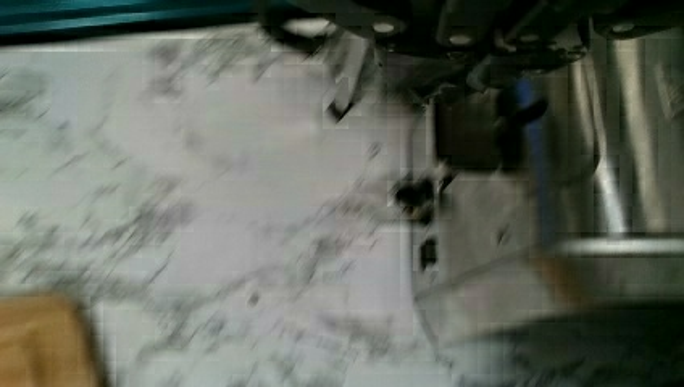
Operator: Length of the straight line joining point 605,160 and point 504,166 (mm)? Roughly is fine.
Robot: 40 millimeters
Operator: Could you estimate how far point 605,160 is from the camera (mm)? Roughly is fine.
Robot: 180 millimeters
Operator: Give me the depth of point 168,58. [mm] Roughly is fine.
Robot: 363 millimeters
